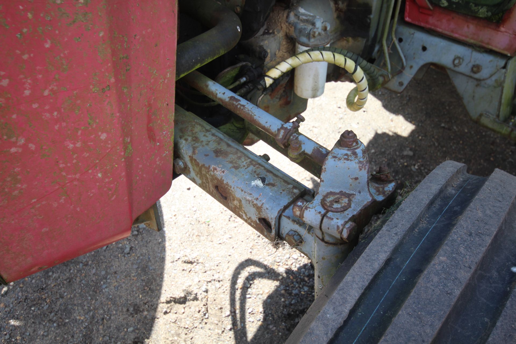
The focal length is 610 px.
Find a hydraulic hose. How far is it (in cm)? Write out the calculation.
Pixel: (336, 60)
Edge pixels: (273, 67), (380, 80)
Size in pixels = √((380 - 273)² + (80 - 67)²) = 108 px
True size ≈ 27.1 cm
Depth = focal length · true size / size in pixels = 610 · 27.1 / 108 = 153.1 cm
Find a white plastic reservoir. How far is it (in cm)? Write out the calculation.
Pixel: (309, 77)
Edge pixels: (307, 46), (311, 98)
Size in pixels = √((311 - 307)² + (98 - 46)²) = 52 px
True size ≈ 14.4 cm
Depth = focal length · true size / size in pixels = 610 · 14.4 / 52 = 168.9 cm
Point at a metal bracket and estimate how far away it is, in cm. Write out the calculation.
Pixel: (344, 193)
Edge pixels: (326, 241), (363, 144)
Size in pixels = √((363 - 326)² + (241 - 144)²) = 104 px
True size ≈ 19.7 cm
Depth = focal length · true size / size in pixels = 610 · 19.7 / 104 = 115.5 cm
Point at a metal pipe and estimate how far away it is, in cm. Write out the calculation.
Pixel: (251, 112)
Edge pixels: (186, 75), (325, 156)
Size in pixels = √((325 - 186)² + (156 - 75)²) = 161 px
True size ≈ 35.5 cm
Depth = focal length · true size / size in pixels = 610 · 35.5 / 161 = 134.5 cm
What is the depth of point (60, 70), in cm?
102.0
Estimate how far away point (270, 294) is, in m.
1.779
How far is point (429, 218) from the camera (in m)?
1.129
